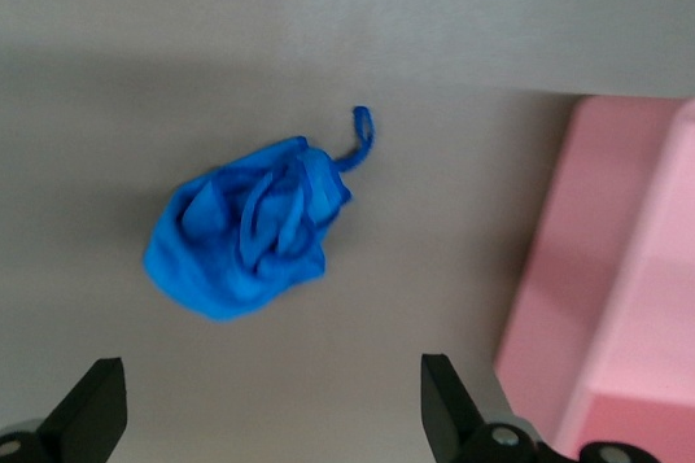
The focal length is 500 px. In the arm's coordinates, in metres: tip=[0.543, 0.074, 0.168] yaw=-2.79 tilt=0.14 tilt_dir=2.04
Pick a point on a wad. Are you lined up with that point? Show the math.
Wad: pixel (245, 232)
Where the gripper would land: (281, 227)
Error right in the image ≈ -0.021 m
Error up in the image ≈ -0.002 m
Image right, in the arm's axes = (cos(yaw), sin(yaw)) = (cos(-2.79), sin(-2.79)) = (-0.939, -0.344)
Image up, in the arm's axes = (-sin(yaw), cos(yaw)) = (0.344, -0.939)
Move = error right * image right + error up * image up = -0.021 * (-0.939, -0.344) + (-0.002) * (0.344, -0.939) = (0.019, 0.009) m
Target = tip + move = (0.543, 0.074) + (0.019, 0.009) = (0.562, 0.083) m
Distance to move = sqrt(0.019^2 + 0.009^2) = 0.021 m
Lined up (within 0.02 m)? 0.021 >= 0.02, so no
